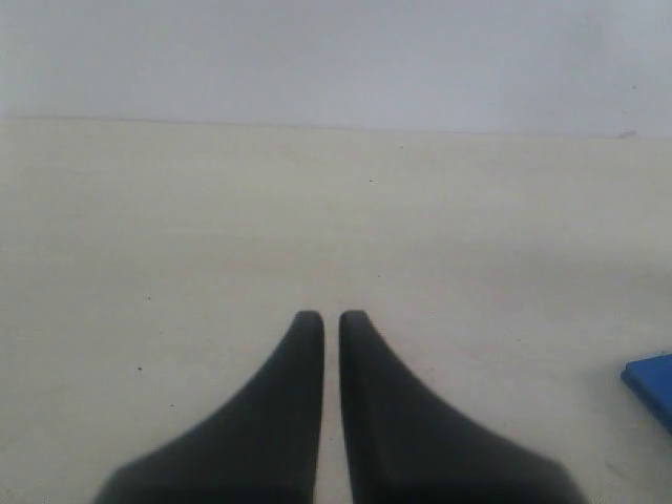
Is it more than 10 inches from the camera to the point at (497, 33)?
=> Yes
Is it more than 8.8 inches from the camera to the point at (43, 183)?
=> Yes
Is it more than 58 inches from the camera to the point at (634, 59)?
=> No
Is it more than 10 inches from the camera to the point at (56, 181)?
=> Yes
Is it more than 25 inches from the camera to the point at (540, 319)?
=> No
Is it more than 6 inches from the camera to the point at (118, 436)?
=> Yes
